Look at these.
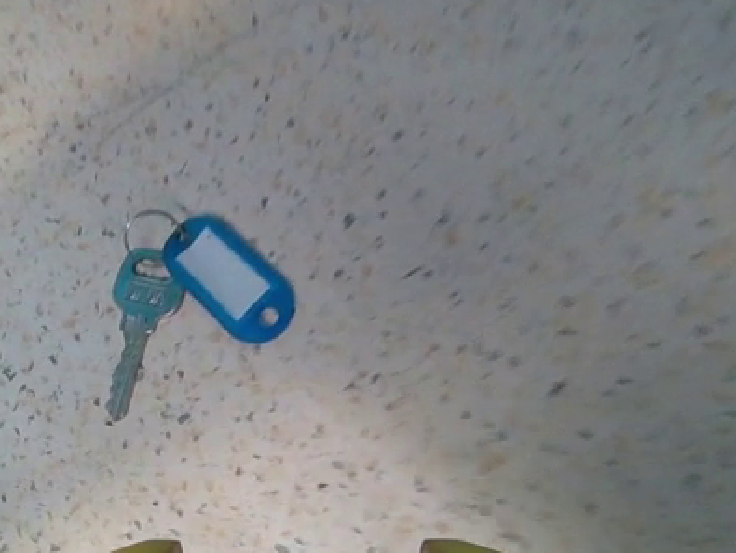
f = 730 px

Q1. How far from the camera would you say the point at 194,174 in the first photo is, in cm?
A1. About 23.0 centimeters.

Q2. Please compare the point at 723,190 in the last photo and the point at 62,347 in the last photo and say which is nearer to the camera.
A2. The point at 723,190 in the last photo.

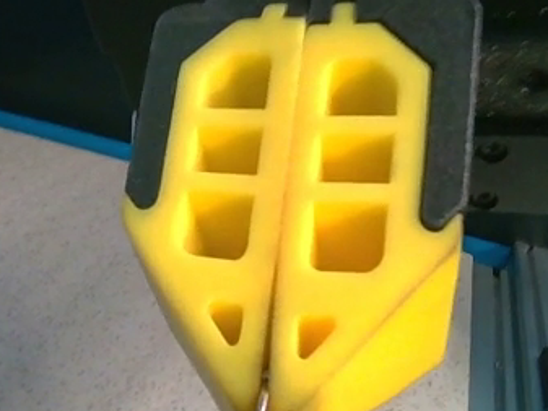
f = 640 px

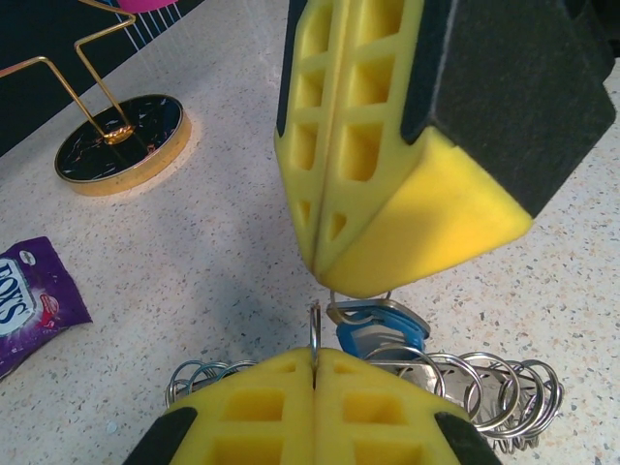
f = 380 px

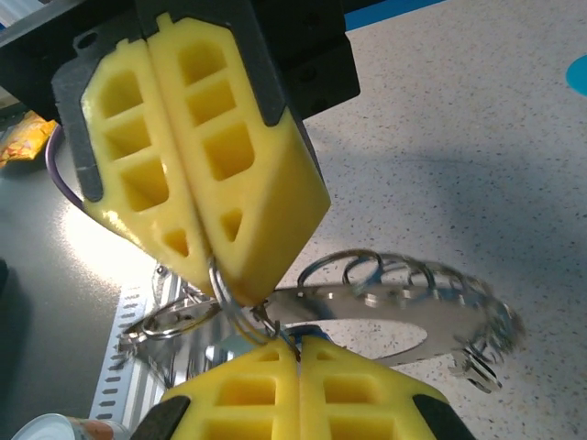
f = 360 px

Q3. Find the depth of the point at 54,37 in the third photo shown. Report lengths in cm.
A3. About 52.5 centimeters.

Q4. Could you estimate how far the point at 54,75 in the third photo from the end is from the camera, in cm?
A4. About 81.0 centimeters.

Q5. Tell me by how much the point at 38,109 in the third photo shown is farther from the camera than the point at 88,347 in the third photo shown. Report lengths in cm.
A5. About 24.4 centimeters.

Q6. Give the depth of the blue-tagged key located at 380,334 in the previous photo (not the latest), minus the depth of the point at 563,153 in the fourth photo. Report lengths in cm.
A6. -17.8 centimeters.

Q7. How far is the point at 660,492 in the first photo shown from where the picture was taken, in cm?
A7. About 17.2 centimeters.

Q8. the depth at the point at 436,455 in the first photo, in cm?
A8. About 18.7 centimeters.

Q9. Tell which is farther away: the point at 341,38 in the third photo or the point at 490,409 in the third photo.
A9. The point at 490,409 in the third photo.

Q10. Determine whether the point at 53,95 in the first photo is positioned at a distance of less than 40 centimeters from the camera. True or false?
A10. True.

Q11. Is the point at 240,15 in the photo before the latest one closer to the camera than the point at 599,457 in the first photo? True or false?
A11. False.

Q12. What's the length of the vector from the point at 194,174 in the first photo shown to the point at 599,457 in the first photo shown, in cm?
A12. About 14.3 centimeters.

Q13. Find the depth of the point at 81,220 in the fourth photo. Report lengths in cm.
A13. About 50.9 centimeters.

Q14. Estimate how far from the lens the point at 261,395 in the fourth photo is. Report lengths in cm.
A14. About 7.2 centimeters.

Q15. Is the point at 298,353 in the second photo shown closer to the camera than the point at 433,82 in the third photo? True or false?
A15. False.

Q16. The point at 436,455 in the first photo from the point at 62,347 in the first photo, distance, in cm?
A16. About 12.4 centimeters.

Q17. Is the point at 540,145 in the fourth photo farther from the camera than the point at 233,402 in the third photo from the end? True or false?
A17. True.

